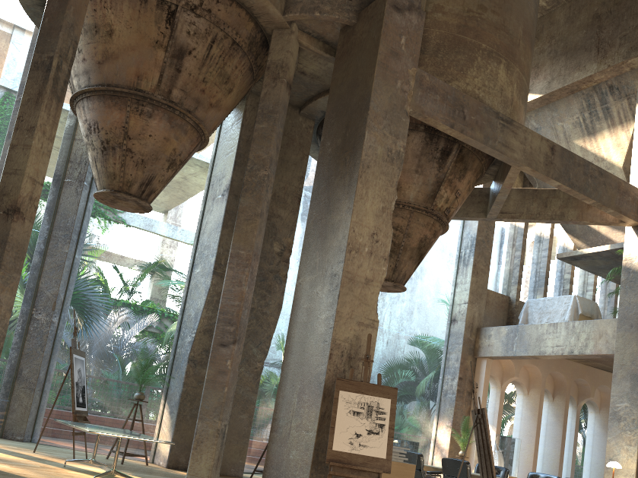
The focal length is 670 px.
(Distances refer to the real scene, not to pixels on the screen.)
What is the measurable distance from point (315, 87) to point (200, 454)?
6.26 meters

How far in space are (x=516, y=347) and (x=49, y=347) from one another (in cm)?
962

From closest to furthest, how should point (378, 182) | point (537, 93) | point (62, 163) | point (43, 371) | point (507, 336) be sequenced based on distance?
point (378, 182)
point (43, 371)
point (507, 336)
point (537, 93)
point (62, 163)

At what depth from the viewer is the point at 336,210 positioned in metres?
8.33

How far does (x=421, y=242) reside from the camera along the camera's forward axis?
38.1 feet

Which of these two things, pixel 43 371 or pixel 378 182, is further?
pixel 43 371

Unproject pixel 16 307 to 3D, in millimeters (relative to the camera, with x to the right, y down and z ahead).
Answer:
(-18184, 4113, 39855)

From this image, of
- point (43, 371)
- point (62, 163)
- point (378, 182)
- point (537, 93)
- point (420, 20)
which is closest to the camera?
point (378, 182)

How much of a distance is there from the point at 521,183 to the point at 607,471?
8.25m

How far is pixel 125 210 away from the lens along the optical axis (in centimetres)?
996

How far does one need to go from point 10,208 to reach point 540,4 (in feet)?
44.2

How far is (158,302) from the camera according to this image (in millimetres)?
48906

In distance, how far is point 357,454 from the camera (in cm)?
680

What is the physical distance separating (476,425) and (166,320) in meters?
40.8

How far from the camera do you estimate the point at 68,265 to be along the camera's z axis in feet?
37.9

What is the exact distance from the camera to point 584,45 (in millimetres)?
15296

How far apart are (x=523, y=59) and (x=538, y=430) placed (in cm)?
900

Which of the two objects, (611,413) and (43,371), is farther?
(611,413)

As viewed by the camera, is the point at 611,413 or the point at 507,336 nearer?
the point at 611,413

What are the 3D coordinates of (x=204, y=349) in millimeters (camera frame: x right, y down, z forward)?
(-1865, 1787, 10709)

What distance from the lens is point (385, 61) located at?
863 cm

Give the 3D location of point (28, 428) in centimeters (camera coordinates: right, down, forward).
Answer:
(-478, 312, 1068)

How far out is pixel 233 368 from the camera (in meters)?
8.42
